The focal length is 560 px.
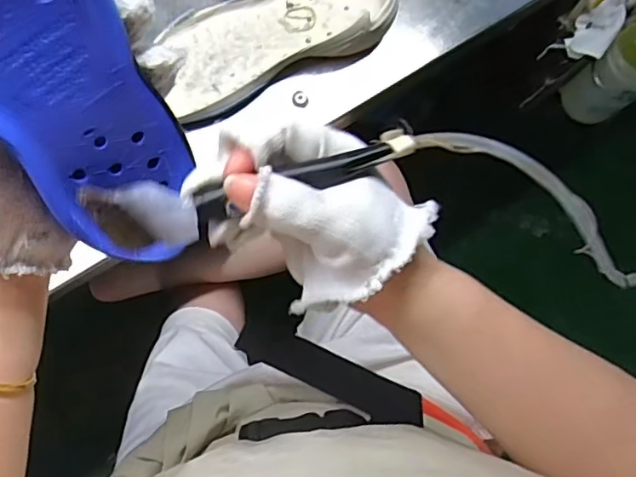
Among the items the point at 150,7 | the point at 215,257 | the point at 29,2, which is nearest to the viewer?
the point at 29,2

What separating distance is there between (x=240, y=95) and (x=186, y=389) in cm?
30.4

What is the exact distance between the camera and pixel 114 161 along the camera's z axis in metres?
0.271

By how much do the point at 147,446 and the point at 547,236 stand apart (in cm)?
120.0

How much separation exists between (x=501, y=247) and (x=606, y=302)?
382 millimetres

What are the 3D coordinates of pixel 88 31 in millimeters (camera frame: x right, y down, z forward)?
(-101, -91, 232)

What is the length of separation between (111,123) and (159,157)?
0.035m

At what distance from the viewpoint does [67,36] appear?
0.229 meters

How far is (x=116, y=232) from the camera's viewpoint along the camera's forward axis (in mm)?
259

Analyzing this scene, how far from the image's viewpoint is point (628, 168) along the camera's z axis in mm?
1348

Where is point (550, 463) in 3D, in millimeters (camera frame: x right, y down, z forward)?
(118, 117, 317)

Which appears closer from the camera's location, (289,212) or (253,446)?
(289,212)

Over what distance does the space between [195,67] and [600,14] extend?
477 millimetres

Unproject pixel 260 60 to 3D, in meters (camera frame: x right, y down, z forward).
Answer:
(-0.058, -0.176, 0.548)

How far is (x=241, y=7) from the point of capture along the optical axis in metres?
0.555

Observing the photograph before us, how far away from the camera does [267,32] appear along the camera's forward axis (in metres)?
0.559

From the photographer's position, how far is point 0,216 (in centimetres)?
24.6

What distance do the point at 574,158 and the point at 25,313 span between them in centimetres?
144.6

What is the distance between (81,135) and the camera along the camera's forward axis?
0.252 meters

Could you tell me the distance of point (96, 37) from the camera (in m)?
0.235

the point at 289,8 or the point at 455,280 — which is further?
the point at 289,8

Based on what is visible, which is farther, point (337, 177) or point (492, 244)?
point (492, 244)

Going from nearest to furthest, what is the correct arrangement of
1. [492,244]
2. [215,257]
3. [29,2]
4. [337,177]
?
[29,2], [337,177], [215,257], [492,244]
